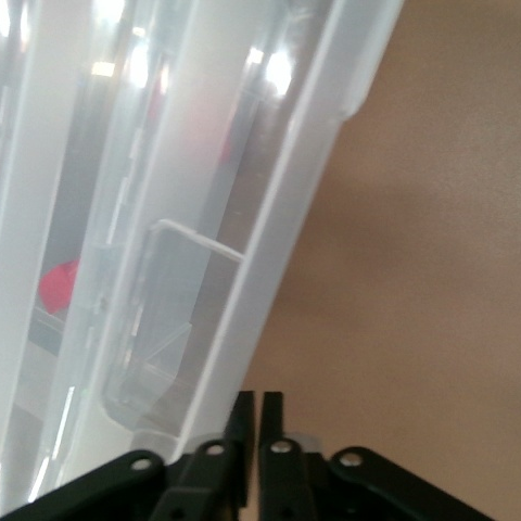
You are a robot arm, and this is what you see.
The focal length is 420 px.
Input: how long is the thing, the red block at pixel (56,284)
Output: 2.6 centimetres
